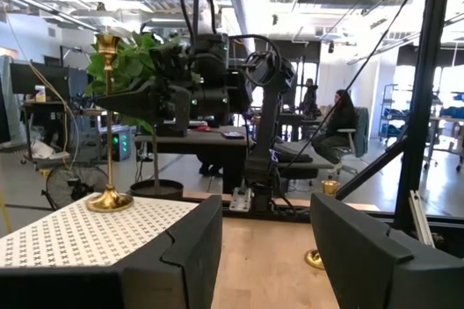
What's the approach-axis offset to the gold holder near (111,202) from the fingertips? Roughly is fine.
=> 27 cm.
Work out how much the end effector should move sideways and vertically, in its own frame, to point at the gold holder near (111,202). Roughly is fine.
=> Left 20 cm / down 15 cm.
